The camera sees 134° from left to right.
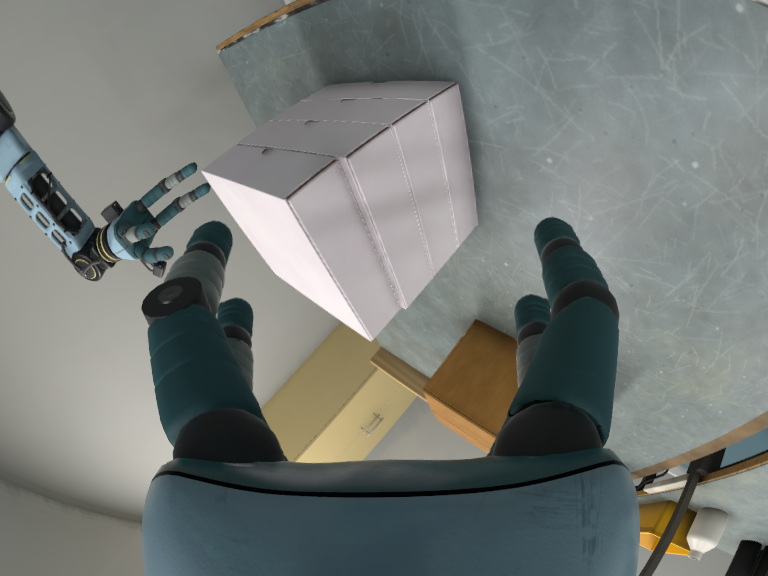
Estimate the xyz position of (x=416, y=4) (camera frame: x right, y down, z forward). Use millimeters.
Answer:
(29, -249, 210)

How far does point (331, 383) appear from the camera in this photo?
6.235 ft

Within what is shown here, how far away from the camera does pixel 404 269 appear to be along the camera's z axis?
311 mm

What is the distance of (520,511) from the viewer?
0.092 ft

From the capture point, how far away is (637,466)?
524mm

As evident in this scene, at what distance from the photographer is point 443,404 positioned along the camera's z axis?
50.0 cm

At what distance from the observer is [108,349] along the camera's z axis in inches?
41.53

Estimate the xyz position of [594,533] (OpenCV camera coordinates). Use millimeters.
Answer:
(24, 28, 24)

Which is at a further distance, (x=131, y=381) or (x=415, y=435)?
(x=415, y=435)

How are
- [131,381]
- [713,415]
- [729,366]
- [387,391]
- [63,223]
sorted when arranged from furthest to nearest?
[387,391], [131,381], [63,223], [713,415], [729,366]

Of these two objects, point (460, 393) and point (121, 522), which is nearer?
point (460, 393)

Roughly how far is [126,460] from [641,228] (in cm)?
219.0

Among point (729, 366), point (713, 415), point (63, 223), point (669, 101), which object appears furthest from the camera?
point (63, 223)

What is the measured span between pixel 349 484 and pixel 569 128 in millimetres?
287

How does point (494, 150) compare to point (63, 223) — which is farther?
point (63, 223)

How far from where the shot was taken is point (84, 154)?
739 millimetres

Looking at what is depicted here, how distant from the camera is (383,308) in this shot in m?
0.323

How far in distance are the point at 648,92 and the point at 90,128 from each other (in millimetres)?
1403

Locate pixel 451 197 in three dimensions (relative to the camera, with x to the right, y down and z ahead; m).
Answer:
(0.069, -0.093, 0.323)

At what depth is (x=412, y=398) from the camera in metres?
2.467

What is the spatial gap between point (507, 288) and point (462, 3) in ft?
1.200

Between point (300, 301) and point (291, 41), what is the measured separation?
5.225 ft

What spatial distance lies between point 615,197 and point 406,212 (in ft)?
0.625
